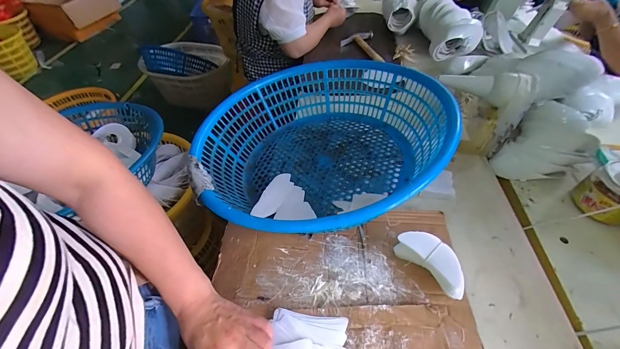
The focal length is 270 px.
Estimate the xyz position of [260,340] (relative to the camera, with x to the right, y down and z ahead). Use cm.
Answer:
(-6.2, 20.6, 34.2)

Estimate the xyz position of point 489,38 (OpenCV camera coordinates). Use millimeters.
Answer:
(629, -476, 959)

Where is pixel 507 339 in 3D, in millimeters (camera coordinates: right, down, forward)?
(315, 263, 438)

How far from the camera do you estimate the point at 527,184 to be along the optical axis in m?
0.64

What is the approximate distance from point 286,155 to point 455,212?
16.01 inches

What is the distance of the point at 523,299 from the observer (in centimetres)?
47.2

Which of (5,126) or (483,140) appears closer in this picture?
(5,126)

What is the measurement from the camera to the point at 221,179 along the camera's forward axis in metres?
0.58

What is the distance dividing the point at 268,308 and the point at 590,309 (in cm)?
55.5

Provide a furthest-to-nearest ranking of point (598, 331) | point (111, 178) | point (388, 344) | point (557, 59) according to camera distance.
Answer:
point (557, 59) → point (598, 331) → point (388, 344) → point (111, 178)

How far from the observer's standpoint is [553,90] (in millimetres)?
635

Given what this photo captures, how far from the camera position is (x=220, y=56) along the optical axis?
2037mm

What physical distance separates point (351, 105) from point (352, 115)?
28 millimetres

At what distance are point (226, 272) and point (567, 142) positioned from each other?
2.523 ft

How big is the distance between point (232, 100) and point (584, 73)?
0.83 meters

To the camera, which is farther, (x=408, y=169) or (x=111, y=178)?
(x=408, y=169)

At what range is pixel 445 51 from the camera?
914 millimetres

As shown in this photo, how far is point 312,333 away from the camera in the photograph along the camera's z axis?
1.352 feet

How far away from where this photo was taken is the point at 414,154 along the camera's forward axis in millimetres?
605

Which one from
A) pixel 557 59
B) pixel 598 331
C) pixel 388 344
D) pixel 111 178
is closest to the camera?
pixel 111 178

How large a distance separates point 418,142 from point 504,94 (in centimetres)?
20.4

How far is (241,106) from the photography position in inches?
27.81

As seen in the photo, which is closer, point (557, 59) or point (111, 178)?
point (111, 178)
